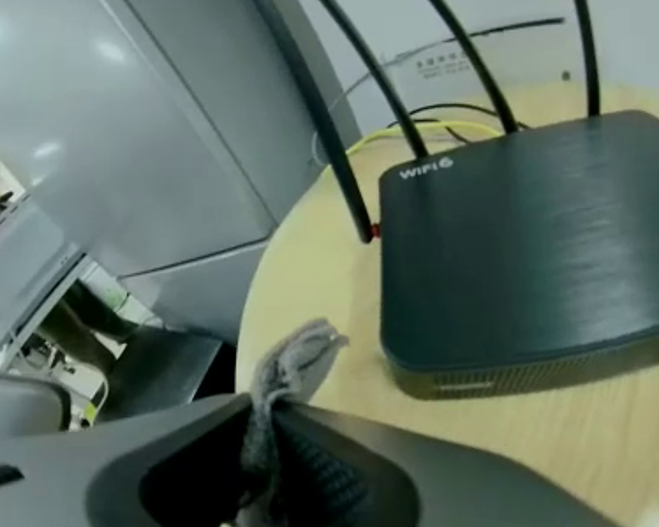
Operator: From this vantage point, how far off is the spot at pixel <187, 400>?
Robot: The spot at pixel <187, 400> appears at a camera distance of 0.471 m.
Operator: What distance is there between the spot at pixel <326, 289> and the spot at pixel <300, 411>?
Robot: A string stretched from the spot at pixel <326, 289> to the spot at pixel <300, 411> would measure 0.130 m.
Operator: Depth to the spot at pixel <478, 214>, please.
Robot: Along the camera's viewing axis, the spot at pixel <478, 214> is 0.152 m out.
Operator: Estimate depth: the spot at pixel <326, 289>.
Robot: The picture puts the spot at pixel <326, 289> at a depth of 0.222 m.
